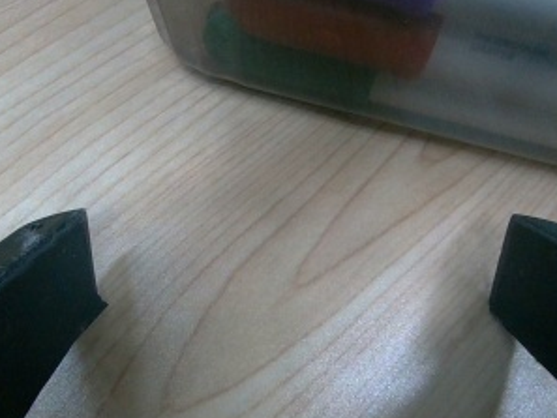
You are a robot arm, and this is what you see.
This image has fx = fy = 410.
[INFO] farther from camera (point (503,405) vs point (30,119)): point (30,119)
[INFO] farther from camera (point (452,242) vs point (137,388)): point (452,242)
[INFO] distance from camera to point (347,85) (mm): 112
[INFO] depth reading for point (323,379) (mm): 92
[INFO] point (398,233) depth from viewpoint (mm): 109
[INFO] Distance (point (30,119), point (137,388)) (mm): 83
